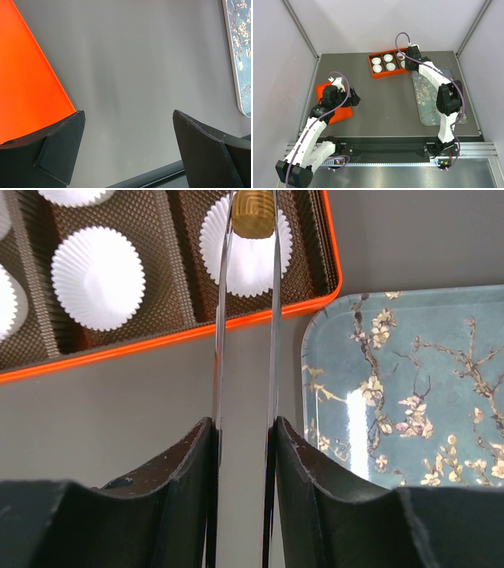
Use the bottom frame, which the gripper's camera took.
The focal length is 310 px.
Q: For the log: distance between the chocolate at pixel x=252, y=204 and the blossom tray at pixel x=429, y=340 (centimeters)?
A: ~18.5 centimeters
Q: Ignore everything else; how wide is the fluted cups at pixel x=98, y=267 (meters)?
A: ~0.070 meters
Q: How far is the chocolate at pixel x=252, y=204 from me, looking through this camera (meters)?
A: ~0.156 meters
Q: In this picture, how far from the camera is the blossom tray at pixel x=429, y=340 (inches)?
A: ~10.0 inches
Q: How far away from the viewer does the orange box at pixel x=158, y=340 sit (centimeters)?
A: ~21.3 centimeters
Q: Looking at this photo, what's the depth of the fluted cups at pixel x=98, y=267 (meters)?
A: ~0.228 meters
